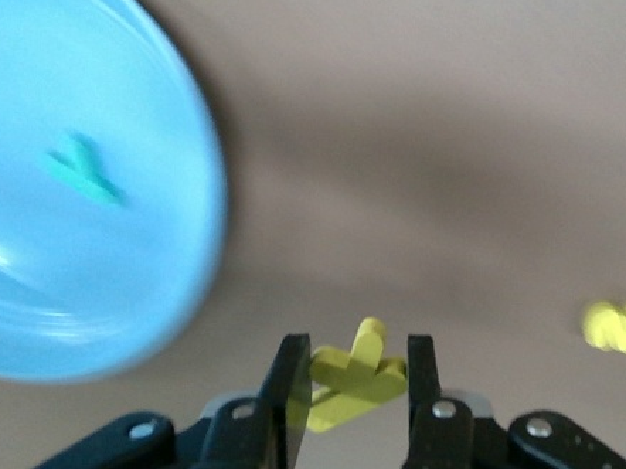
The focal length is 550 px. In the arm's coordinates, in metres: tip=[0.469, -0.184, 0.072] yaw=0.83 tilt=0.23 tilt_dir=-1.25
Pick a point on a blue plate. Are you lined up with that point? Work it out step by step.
Blue plate: pixel (19, 281)
Where the gripper would land: (356, 366)
Gap right in the image ~ -0.176 m
Gap up in the image ~ -0.018 m, after correcting for the viewing angle (in raw pixels, the point is above the landing spot)
Image right, in the arm's axes = (cos(yaw), sin(yaw)) = (cos(0.83), sin(0.83)) = (0.675, 0.738)
Image up, in the arm's axes = (-sin(yaw), cos(yaw)) = (-0.738, 0.675)
Move = gap right * image right + gap up * image up = -0.176 * (0.675, 0.738) + (-0.018) * (-0.738, 0.675) = (-0.106, -0.142) m
New position = tip + move = (0.469, -0.184) + (-0.106, -0.142) = (0.363, -0.326) m
Distance to move = sqrt((-0.106)**2 + (-0.142)**2) = 0.177 m
Lined up (within 0.02 m)? 0.177 >= 0.02, so no
